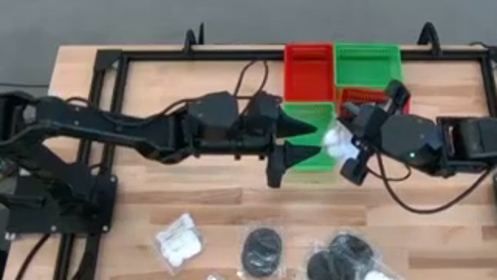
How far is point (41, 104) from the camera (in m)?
0.683
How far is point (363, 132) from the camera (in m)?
0.741
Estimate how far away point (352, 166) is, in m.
0.788
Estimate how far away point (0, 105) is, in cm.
68.7
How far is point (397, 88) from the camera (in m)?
0.804
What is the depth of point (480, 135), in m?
0.705
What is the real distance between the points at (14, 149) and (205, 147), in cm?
27.0
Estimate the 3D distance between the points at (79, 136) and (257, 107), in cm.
27.0
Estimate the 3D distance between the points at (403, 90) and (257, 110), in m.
0.240
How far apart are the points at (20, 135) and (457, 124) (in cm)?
61.4
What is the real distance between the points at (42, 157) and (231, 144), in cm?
30.3
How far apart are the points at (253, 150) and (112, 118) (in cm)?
22.7
